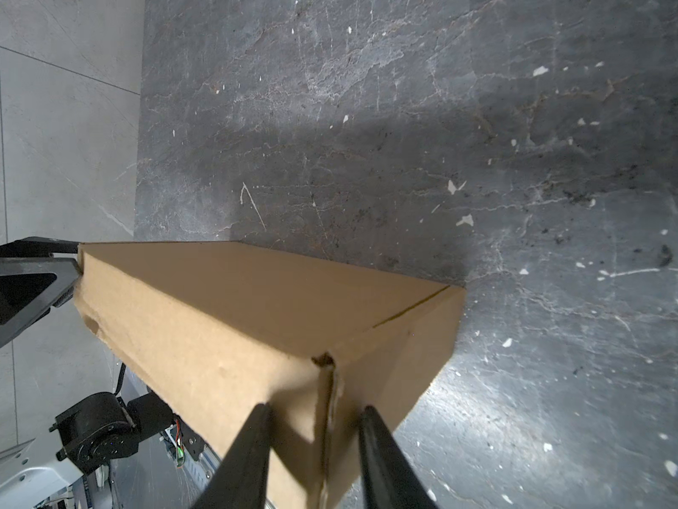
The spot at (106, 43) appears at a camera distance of 505 mm.
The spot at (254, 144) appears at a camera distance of 328 mm.
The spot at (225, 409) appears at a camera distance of 106 mm.
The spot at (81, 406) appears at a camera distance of 380 mm.
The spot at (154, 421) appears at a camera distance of 433 mm.
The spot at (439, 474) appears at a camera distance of 229 mm.
